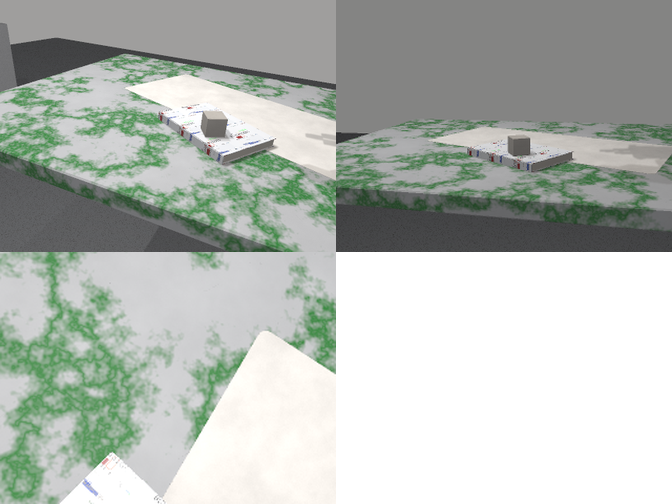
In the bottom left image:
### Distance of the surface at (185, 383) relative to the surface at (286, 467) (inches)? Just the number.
4.7

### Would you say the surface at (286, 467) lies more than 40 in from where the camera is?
No

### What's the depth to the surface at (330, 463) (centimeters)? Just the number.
47.0

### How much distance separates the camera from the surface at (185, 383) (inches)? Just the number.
18.5

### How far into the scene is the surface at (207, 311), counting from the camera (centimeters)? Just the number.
49.3

